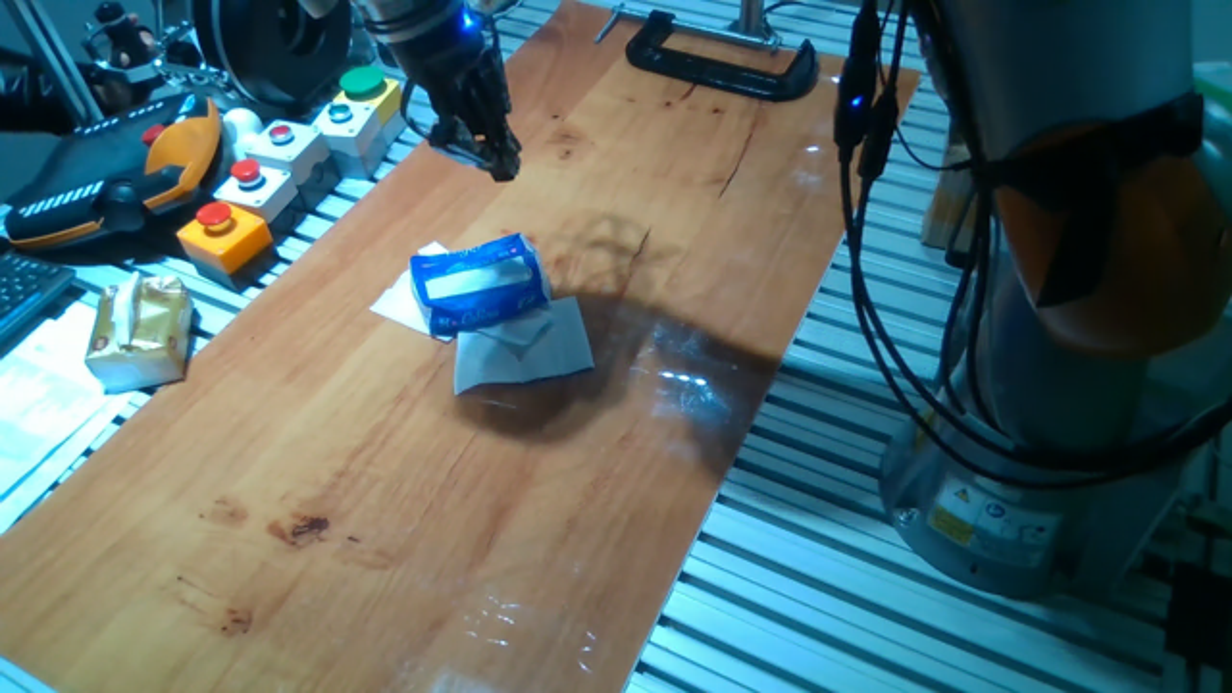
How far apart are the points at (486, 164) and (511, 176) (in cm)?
2.7
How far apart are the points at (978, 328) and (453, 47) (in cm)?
47.7
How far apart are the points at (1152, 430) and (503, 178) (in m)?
0.580
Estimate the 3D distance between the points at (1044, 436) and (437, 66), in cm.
55.4
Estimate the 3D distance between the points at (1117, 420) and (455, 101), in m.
0.579
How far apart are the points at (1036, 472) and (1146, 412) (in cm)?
8.9
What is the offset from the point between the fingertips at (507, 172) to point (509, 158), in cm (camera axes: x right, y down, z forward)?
0.2, -1.2, -0.5
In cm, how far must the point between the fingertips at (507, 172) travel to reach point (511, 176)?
1.7
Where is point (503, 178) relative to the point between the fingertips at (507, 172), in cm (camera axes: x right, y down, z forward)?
-0.1, 0.9, -2.1
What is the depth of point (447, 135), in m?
0.750
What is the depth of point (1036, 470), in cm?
66.7
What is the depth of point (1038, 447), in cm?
65.7
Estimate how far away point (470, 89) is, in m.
0.763
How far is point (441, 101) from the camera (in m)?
0.752
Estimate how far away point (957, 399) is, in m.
0.698
